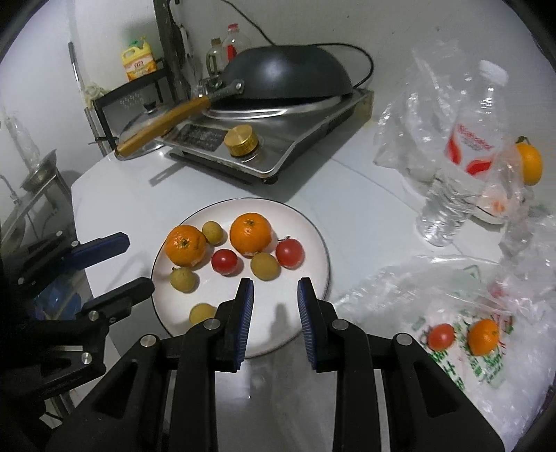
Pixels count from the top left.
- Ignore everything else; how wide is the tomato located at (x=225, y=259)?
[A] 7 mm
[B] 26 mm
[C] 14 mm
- B
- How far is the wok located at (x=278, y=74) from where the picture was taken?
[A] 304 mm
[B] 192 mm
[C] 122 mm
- A
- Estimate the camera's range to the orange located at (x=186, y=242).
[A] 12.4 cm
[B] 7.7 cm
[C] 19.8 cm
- C
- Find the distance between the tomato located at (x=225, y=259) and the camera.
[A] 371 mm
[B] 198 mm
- B
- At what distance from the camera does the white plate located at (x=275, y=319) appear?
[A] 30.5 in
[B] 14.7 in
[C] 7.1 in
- C
